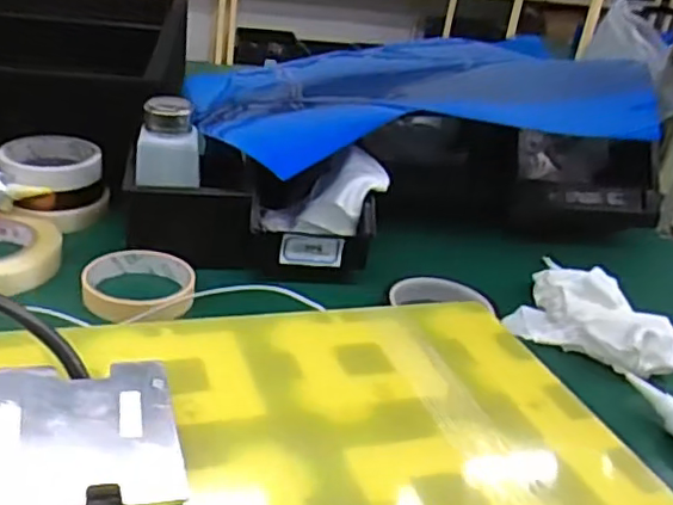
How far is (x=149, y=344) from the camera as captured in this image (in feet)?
0.83

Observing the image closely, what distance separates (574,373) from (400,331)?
30.6 centimetres

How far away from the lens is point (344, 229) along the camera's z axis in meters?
0.61

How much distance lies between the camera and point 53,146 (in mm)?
669

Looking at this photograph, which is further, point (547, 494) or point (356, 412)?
point (356, 412)

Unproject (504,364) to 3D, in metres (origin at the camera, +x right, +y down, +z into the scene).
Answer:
(0.063, 0.042, 0.272)

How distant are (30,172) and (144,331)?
0.41 metres

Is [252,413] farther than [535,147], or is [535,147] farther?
[535,147]

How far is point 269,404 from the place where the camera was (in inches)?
9.20

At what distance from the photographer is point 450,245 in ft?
2.60

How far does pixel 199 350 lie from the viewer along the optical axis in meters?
0.26

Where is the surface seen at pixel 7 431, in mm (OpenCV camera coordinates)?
(-90, 49, 188)

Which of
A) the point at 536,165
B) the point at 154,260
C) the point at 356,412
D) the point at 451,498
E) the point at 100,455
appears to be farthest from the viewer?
the point at 536,165

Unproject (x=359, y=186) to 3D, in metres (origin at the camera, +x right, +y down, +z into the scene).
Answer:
(0.019, -0.056, 0.606)

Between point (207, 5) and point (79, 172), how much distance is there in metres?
2.25

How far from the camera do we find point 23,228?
1.965 ft

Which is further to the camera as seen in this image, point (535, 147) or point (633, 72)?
point (535, 147)

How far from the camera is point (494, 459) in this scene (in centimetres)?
22.4

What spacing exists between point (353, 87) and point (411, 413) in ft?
1.74

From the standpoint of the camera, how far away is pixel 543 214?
715 millimetres

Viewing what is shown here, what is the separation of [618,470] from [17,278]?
46.3 centimetres

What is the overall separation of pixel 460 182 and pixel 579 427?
561mm

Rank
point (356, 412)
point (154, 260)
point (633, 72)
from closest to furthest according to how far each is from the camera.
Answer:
1. point (356, 412)
2. point (154, 260)
3. point (633, 72)
